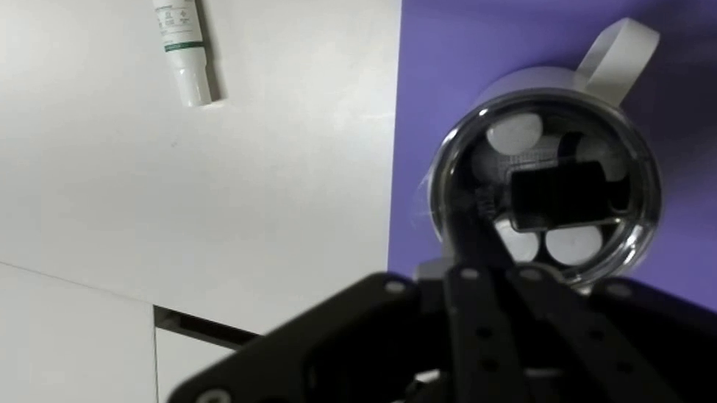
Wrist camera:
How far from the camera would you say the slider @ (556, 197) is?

Roughly 204 mm.

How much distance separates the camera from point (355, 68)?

That's 314 mm.

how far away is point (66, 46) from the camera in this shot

Its depth is about 371 mm.

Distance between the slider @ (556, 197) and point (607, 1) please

It comes to 119 mm.

